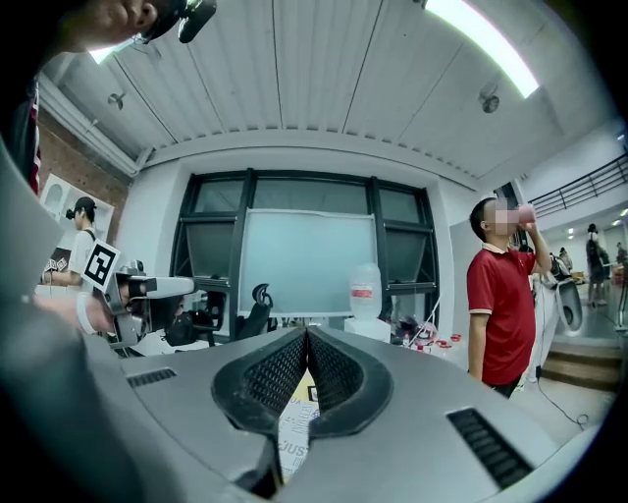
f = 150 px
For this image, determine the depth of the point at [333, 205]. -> 1928 millimeters.
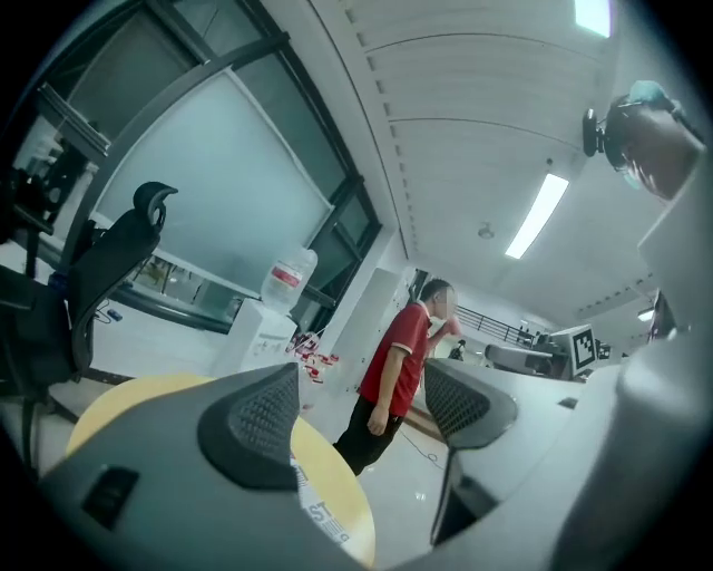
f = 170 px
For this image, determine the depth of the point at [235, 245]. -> 1135 millimeters.
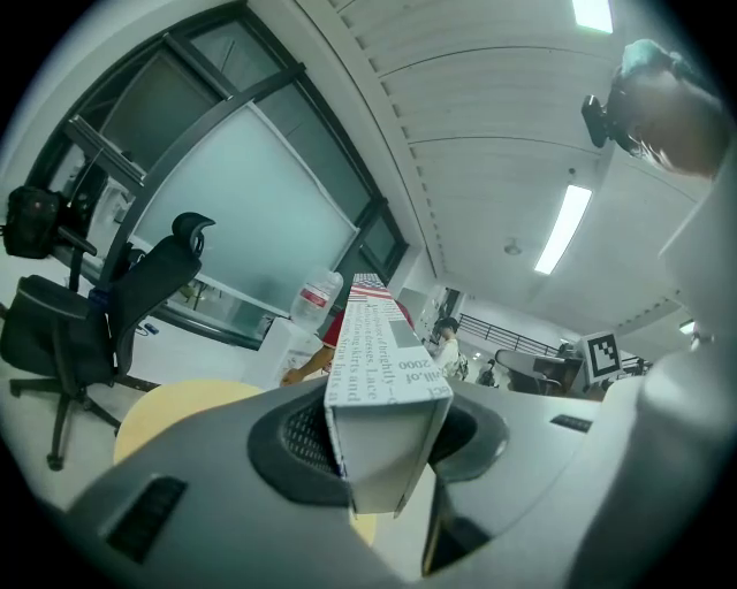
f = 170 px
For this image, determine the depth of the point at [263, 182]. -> 1076 millimeters.
